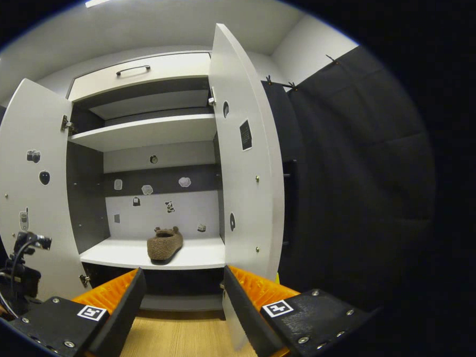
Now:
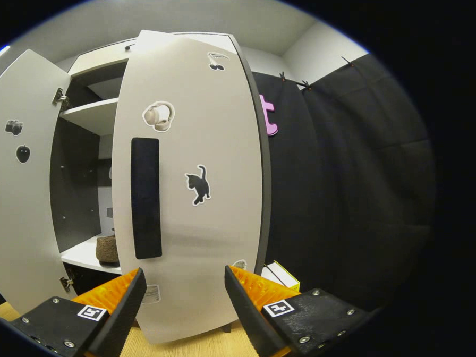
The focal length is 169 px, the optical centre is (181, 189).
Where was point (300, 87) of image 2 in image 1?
[286, 89]
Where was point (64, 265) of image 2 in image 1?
[83, 264]
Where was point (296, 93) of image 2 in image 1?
[282, 96]
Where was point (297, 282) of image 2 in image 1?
[277, 272]
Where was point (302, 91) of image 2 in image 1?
[288, 92]
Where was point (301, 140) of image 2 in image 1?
[287, 144]
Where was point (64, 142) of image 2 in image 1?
[73, 162]
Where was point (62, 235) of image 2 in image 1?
[79, 240]
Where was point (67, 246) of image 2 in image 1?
[84, 248]
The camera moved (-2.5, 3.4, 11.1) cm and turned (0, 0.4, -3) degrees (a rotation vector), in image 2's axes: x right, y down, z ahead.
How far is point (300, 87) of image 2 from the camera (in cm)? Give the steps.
In image 1: (286, 89)
Lens distortion: too large to triangulate
Depth ≈ 78.6 cm
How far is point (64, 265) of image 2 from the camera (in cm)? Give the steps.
In image 1: (83, 264)
Lens distortion: too large to triangulate
Depth ≈ 38.4 cm
